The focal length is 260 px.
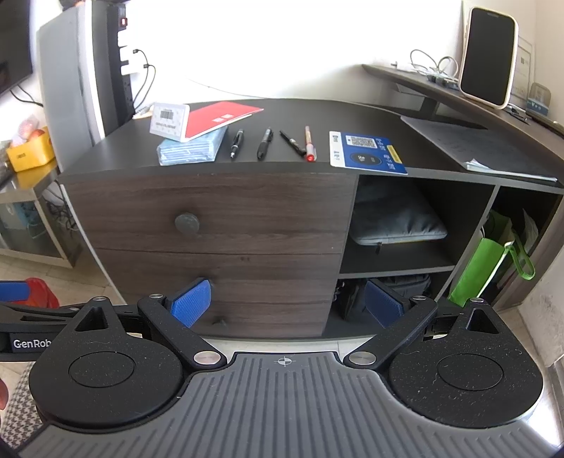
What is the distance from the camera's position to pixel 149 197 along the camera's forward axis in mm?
410

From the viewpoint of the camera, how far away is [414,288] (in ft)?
2.138

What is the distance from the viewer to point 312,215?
44.2cm

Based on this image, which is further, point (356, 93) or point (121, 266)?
point (356, 93)

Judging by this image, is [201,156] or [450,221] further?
[450,221]

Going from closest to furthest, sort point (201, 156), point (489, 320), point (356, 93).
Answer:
point (489, 320) → point (201, 156) → point (356, 93)

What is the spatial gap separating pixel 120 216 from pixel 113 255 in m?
0.131

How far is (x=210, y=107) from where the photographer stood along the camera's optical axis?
1.560 ft

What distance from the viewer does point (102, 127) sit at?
0.581m

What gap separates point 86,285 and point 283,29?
119.1cm

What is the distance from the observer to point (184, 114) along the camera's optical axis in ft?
1.118

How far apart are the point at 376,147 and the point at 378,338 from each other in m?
0.437

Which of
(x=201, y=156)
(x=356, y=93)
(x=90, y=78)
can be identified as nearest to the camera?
(x=201, y=156)

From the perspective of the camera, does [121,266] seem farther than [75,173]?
Yes

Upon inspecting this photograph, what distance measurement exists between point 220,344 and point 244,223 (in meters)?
0.481

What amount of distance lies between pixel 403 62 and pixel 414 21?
6.13 inches

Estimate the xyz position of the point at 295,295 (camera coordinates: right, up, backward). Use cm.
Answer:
(1.6, -15.5, -58.0)

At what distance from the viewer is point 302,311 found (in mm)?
628

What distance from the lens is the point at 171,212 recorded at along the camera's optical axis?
1.409 feet

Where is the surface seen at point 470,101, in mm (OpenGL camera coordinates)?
(250, 171, -265)

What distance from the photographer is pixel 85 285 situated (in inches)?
33.64

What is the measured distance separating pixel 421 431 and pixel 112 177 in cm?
50.2

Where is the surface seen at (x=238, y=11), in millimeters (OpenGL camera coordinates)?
(-137, 589, -530)
